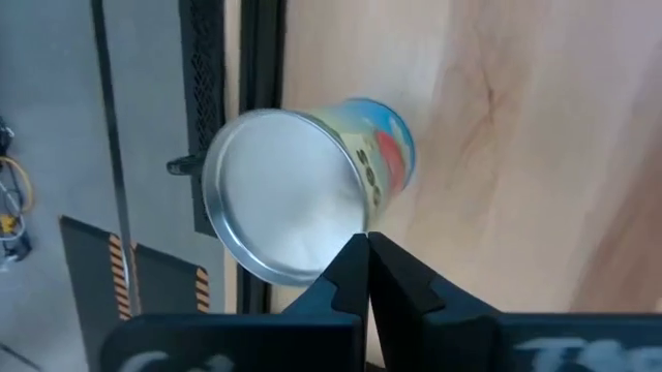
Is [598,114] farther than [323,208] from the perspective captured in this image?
Yes

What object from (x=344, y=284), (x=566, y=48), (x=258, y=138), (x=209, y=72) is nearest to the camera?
(x=344, y=284)

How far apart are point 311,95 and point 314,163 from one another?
0.341 feet

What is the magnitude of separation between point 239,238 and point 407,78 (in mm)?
124

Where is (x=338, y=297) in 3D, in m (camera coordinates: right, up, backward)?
(0.001, -0.021, -0.064)

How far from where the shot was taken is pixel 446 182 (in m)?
0.19

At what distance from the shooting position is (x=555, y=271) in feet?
0.60

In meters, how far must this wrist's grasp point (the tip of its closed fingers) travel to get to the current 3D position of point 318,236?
0.03

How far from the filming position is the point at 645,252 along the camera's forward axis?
166 mm

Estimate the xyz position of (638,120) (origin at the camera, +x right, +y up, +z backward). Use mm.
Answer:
(140, 32, -153)

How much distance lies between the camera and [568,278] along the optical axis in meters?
0.18

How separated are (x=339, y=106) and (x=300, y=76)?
0.07m

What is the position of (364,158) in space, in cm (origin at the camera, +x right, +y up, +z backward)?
(1.1, 1.1, -12.1)

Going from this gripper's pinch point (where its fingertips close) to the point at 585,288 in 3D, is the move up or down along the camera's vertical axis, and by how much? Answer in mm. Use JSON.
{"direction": "down", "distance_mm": 35}

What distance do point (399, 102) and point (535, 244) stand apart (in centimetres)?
10.9

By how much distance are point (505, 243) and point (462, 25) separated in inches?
4.76

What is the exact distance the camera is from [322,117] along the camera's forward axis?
0.12 meters

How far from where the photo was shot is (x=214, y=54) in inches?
8.77

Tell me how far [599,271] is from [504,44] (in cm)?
12.9

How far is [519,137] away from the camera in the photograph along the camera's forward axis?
17.3cm

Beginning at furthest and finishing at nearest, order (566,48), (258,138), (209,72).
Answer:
(209,72), (566,48), (258,138)

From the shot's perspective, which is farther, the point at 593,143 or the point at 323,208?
the point at 593,143

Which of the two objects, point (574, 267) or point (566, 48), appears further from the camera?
point (574, 267)

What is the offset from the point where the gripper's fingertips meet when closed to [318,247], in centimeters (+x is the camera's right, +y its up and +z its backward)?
(-1.6, -0.4, -2.1)

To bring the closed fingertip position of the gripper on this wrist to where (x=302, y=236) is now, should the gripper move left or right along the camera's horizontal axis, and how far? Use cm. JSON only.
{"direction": "left", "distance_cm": 2.3}

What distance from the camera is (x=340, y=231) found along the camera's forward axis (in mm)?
125

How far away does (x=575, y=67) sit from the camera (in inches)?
6.16
